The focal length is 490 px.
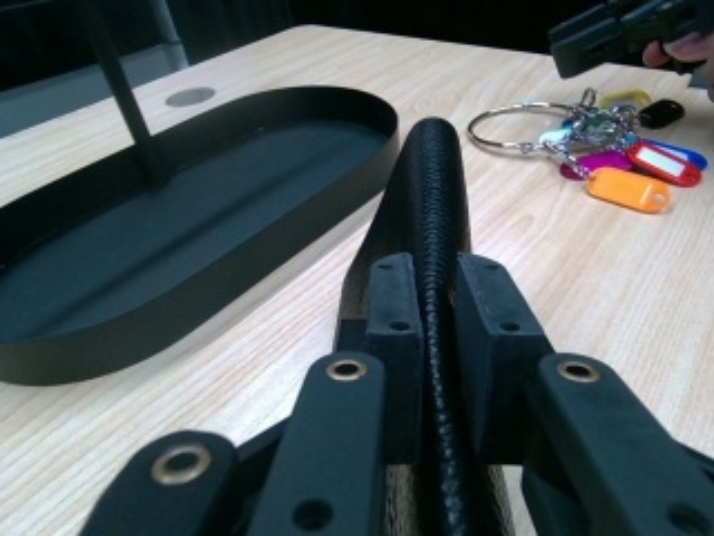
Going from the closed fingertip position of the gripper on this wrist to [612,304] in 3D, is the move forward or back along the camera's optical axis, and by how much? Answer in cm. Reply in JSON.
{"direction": "forward", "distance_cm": 11.2}

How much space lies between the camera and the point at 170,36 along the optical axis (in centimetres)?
167.7

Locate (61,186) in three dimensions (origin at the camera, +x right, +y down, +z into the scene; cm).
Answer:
(-18.8, -5.2, 32.0)

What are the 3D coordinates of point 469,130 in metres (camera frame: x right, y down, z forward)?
(0.088, -0.107, 0.374)

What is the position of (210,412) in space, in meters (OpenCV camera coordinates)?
(-0.061, 0.061, 0.208)

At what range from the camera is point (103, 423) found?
0.691 ft

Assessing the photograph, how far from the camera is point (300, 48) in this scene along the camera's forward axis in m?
0.603

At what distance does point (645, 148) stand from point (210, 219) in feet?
0.941

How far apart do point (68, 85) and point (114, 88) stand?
4.950 feet

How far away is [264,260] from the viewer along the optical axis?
0.264 m

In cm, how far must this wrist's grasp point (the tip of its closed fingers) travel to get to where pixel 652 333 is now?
15.3

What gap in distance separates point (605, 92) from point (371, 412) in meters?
0.439

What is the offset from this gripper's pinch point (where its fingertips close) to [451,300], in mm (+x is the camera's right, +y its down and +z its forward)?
(6, 0, -1)

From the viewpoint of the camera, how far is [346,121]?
399 mm

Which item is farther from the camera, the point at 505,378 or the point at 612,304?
the point at 612,304

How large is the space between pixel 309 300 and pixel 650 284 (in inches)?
6.77

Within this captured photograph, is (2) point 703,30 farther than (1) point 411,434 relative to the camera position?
Yes

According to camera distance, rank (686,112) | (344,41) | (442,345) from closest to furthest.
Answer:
(442,345)
(686,112)
(344,41)

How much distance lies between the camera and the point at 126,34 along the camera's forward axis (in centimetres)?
164.0

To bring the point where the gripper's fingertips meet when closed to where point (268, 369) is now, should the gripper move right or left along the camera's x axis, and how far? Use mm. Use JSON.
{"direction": "left", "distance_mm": 56}

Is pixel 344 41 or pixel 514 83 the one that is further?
pixel 344 41

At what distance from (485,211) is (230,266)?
15.3cm

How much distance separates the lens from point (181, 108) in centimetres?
48.6

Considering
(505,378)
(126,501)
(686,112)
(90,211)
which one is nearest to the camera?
(126,501)

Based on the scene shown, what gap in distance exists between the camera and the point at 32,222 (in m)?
0.312

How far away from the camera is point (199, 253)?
0.295 metres
